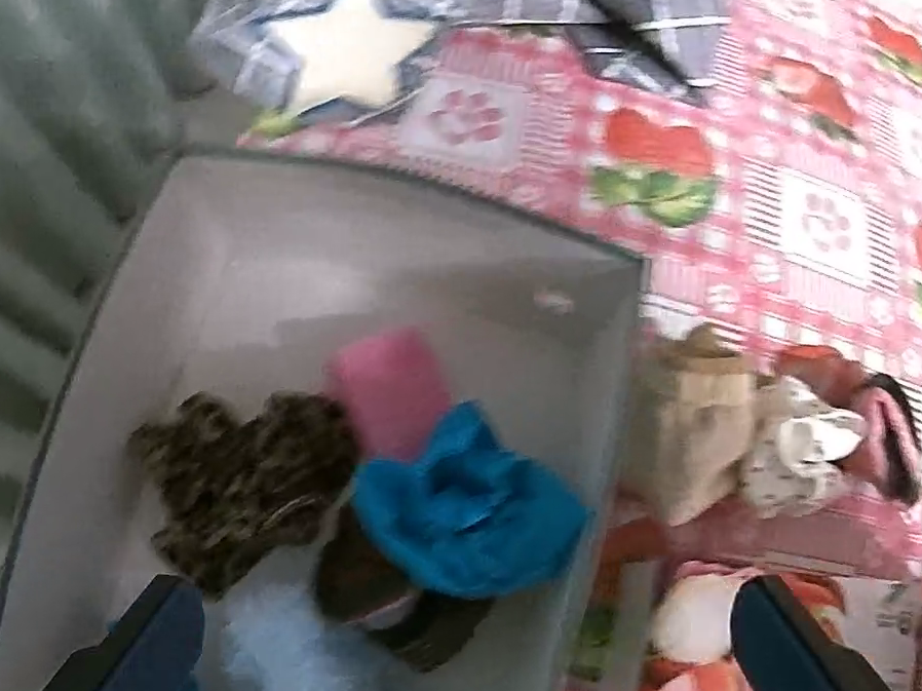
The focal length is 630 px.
Query: How broad is the blue cloth at pixel (472,519)?
A) 0.06 metres
B) 0.22 metres
C) 0.09 metres
D) 0.15 metres
Result: A
Query: distance from camera to the blue cloth at pixel (472,519)?
A) 0.78 metres
B) 0.41 metres
C) 0.22 metres
D) 0.11 metres
Result: C
Query: Estimate how far from the lens the white box is.
A) 0.07 metres
B) 0.03 metres
C) 0.15 metres
D) 0.32 metres
Result: D
Query: How far from the camera would you say the beige pouch is?
A) 0.15 metres
B) 0.25 metres
Result: B
